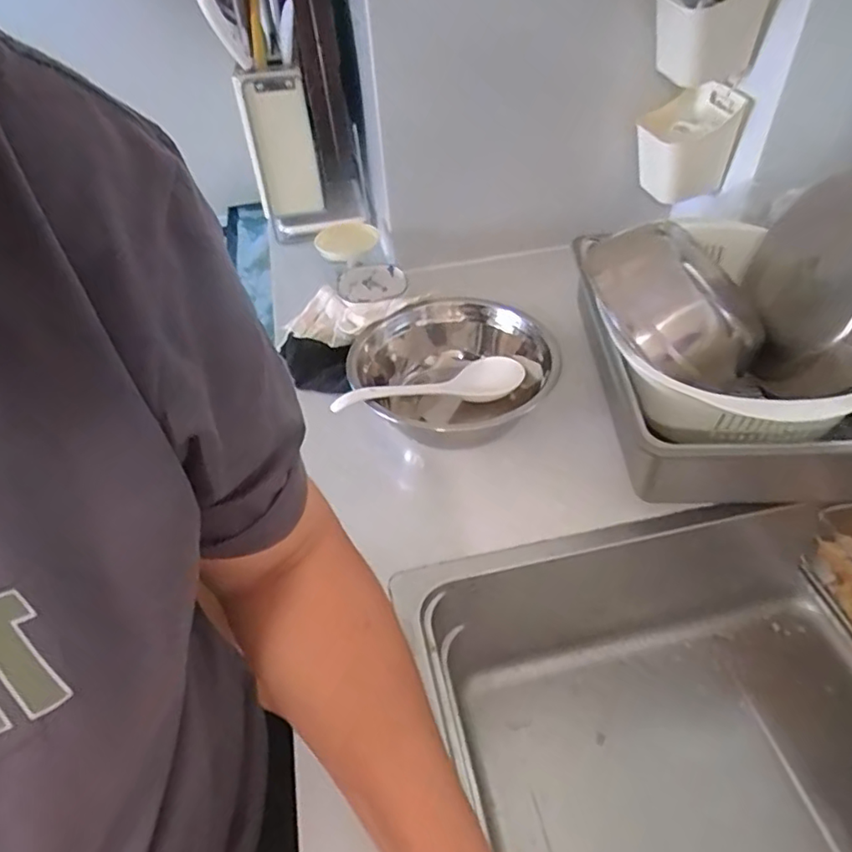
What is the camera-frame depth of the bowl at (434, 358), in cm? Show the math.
Edge pixels: (345, 371), (560, 371)
Real span across the line of sight ~ 22.6 cm
Span in the image = 560 - 345 = 215 px
Focal length ~ 590 px
Depth = focal length * real span / span in the image = 590 * 22.6 / 215 = 62.0 cm
